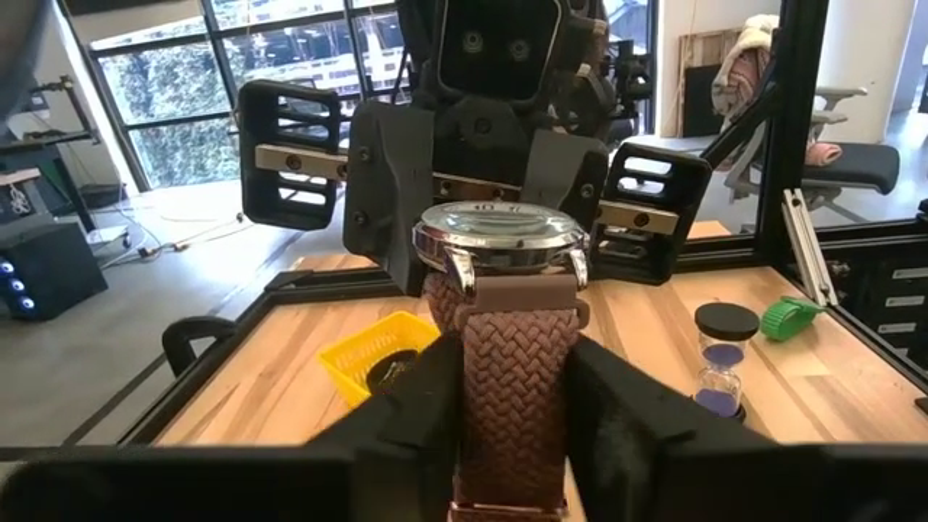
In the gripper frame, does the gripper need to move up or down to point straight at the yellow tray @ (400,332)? down
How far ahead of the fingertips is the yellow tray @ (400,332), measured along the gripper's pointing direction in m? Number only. 0.382
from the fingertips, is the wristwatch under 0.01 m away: nope
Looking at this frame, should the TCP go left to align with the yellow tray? yep
